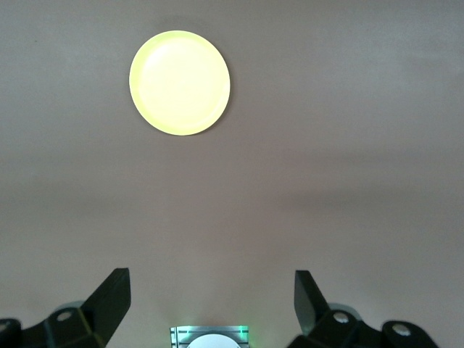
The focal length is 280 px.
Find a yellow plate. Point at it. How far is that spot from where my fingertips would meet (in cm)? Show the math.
Where the fingertips would meet: at (215, 277), depth ≈ 16.4 cm
Yellow plate: at (179, 79), depth ≈ 52.5 cm
Ahead = object depth - fingertip depth = 52.5 - 16.4 = 36.1 cm
Right of the fingertips ≈ -9.1 cm
Down from the fingertips ≈ -23.9 cm
Total distance = √(ahead² + right² + down²) = √(36.1² + (-9.1)² + (-23.9)²) = 44.2 cm
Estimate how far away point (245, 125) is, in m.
0.555
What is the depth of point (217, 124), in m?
0.553
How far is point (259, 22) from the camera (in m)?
0.503
